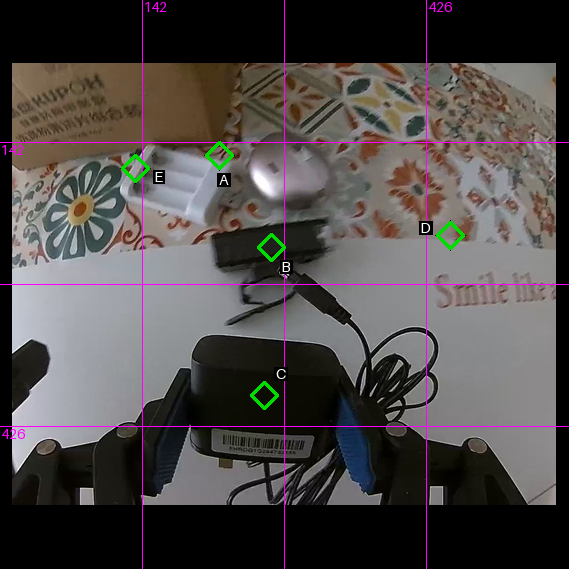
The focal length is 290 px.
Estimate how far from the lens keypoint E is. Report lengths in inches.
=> roughly 7.1 in
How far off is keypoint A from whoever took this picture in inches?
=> roughly 8.0 in
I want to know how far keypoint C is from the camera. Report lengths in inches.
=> roughly 3.6 in
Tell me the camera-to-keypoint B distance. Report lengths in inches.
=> roughly 6.3 in
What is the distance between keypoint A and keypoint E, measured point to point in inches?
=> roughly 2.6 in
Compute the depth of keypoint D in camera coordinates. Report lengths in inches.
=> roughly 7.8 in
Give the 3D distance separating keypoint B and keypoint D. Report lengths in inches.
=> roughly 5.7 in
